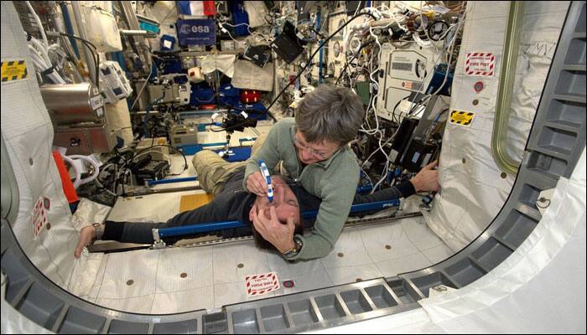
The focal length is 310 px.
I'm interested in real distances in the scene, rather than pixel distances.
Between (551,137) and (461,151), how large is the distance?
0.51 metres

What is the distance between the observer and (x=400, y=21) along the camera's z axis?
2.29 metres

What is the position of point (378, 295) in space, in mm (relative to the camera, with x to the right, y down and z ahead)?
(337, 506, 1220)

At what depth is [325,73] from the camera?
4.02 m

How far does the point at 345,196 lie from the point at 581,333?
35.0 inches

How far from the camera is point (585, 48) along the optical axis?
88 centimetres

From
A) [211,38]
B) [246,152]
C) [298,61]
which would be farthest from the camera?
[211,38]

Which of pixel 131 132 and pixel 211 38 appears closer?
pixel 131 132

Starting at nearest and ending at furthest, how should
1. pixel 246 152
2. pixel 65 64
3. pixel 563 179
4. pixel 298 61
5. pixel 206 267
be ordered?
pixel 563 179
pixel 206 267
pixel 65 64
pixel 246 152
pixel 298 61

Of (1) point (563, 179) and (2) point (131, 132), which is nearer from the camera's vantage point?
(1) point (563, 179)

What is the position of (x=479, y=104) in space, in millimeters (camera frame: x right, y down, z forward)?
(857, -292, 1422)

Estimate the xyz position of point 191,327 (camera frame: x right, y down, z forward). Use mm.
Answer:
(-345, 544, 1044)

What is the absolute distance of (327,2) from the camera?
3879 mm

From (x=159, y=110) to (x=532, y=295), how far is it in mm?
5254

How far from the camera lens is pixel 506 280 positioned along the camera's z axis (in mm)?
938

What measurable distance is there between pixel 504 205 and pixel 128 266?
168 cm

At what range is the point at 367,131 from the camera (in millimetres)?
2594

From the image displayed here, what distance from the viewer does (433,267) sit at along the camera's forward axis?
1.31 meters

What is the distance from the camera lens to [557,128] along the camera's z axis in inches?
38.8

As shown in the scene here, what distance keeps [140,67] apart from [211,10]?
239 cm

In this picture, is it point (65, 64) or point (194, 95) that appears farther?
point (194, 95)

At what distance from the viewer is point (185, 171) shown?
3646mm

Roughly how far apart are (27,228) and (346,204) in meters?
1.22
